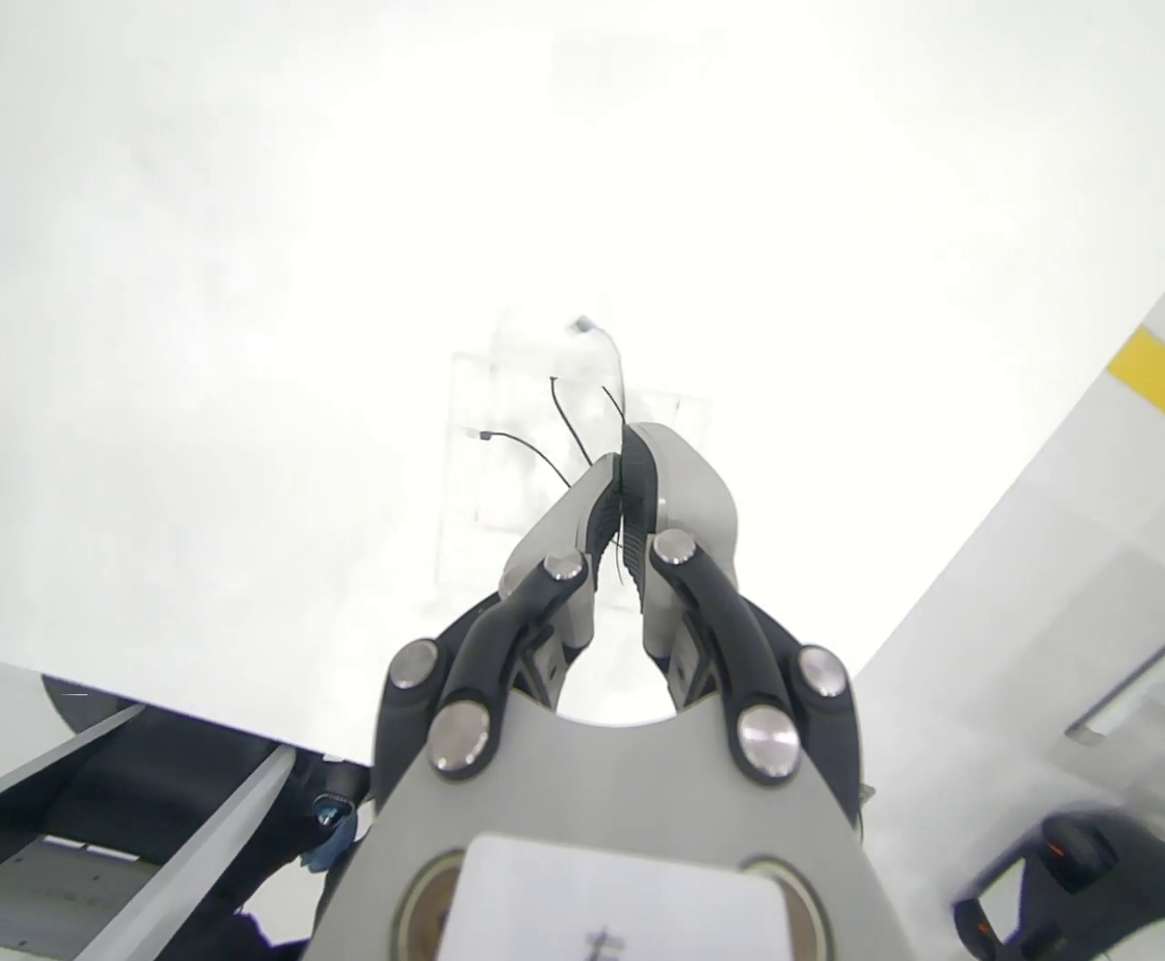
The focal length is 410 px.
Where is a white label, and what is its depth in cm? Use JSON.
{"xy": [619, 896], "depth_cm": 4.3}
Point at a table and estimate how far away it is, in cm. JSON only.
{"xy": [273, 271], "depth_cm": 16.3}
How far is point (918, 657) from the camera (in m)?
1.087
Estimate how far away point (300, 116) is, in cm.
14.9
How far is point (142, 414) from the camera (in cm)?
17.7
